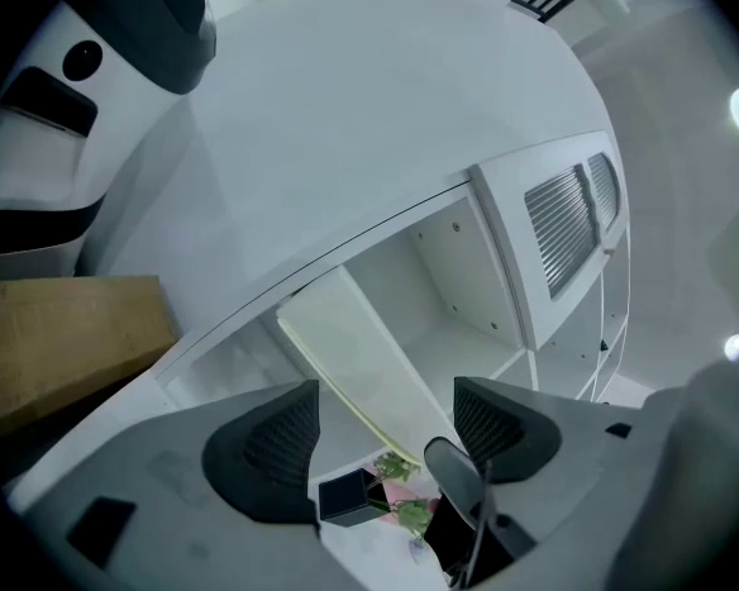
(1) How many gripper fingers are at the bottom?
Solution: There are two gripper fingers.
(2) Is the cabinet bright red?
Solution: No, the cabinet is white.
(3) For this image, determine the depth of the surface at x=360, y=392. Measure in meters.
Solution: 0.146 meters
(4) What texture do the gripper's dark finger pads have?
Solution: The dark pads have a ridged, grid-like texture.
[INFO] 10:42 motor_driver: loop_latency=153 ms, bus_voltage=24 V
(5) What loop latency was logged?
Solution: 153 ms
